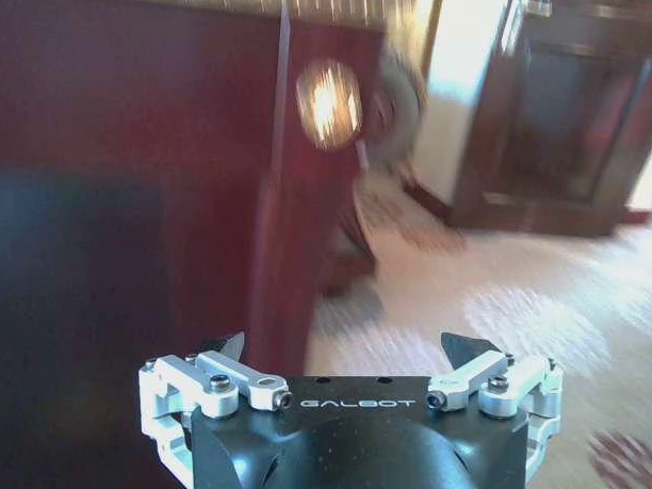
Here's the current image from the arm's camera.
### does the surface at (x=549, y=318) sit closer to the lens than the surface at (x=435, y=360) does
no

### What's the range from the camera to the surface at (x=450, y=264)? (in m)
It's roughly 1.69 m from the lens.

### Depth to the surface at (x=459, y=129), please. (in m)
Its depth is about 1.85 m.

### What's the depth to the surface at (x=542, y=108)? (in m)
Estimated at 1.69 m.

